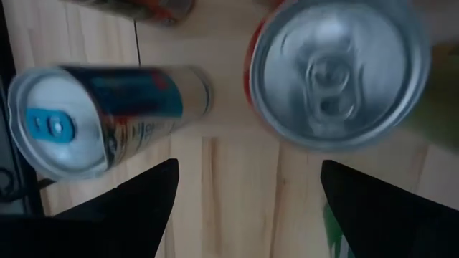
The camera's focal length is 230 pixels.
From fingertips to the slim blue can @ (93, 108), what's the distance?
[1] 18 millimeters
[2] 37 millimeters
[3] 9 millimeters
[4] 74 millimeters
4

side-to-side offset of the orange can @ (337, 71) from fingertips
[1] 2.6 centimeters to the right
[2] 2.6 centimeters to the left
1

